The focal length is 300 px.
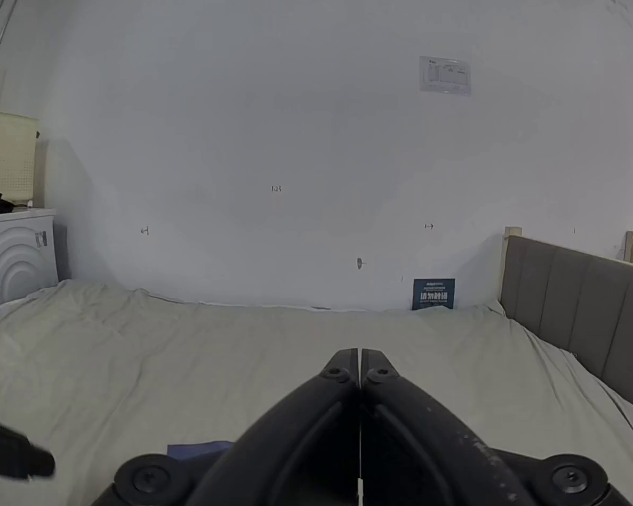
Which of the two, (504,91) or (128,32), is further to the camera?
(128,32)

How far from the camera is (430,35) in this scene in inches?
39.13

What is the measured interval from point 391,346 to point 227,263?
75.7 cm

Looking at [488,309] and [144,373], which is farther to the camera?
[488,309]

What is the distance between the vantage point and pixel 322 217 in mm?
1183

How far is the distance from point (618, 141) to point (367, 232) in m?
1.423

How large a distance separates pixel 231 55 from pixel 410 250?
114.0cm

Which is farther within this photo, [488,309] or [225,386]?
[488,309]

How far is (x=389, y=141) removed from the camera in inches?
43.40

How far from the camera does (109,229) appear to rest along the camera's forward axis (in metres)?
1.319

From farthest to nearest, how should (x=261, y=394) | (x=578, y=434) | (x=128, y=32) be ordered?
(x=128, y=32) → (x=261, y=394) → (x=578, y=434)

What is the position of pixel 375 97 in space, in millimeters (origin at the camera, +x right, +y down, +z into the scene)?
(222, -618, 1077)

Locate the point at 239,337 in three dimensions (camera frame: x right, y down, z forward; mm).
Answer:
(-238, 260, 895)

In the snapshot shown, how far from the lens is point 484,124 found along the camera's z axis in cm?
103.8

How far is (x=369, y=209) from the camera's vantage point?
3.794 ft

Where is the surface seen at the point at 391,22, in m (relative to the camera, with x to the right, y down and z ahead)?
(0.287, -0.976, 1.004)

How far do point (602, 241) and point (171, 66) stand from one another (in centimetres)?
226.9

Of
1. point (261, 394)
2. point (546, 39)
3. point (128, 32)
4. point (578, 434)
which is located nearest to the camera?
point (578, 434)

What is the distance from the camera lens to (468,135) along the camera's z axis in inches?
41.56

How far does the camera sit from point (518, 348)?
2.288 ft

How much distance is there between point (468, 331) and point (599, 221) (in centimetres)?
97.3

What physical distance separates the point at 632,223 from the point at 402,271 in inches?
52.60

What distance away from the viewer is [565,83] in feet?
3.061
